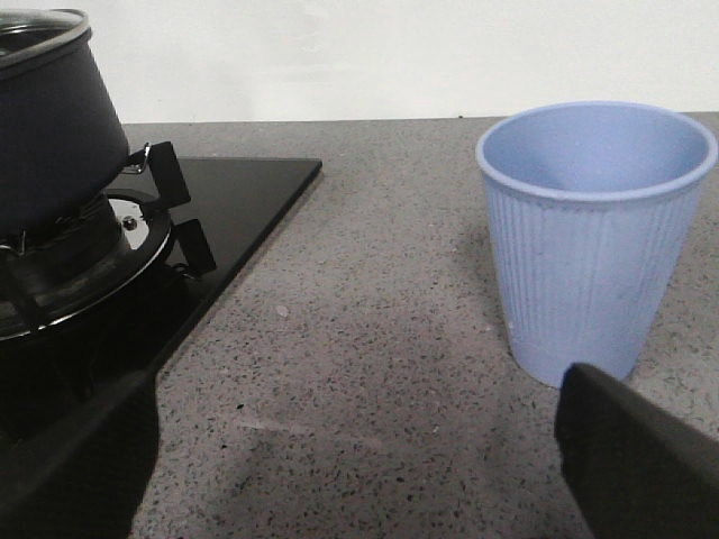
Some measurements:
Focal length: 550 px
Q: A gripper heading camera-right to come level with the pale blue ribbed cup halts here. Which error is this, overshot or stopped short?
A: Stopped short
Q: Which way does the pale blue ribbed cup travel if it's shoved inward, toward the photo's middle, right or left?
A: Left
